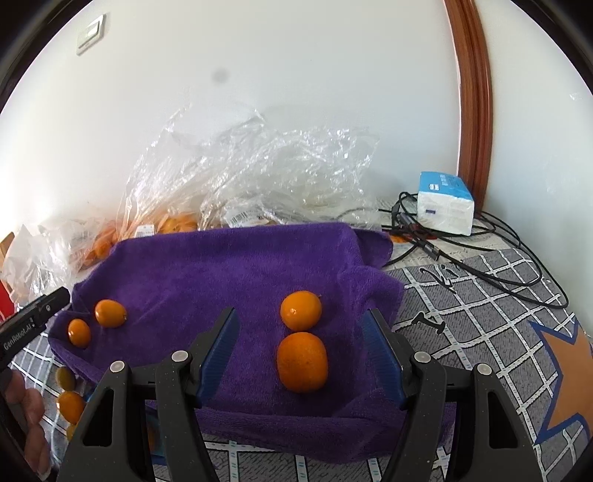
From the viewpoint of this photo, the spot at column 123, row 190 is 356 mm away.
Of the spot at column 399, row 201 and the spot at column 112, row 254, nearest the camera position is the spot at column 112, row 254.
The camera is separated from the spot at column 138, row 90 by 262 mm.
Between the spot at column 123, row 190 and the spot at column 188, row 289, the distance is 325 mm.
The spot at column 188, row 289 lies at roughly 225 mm from the camera.
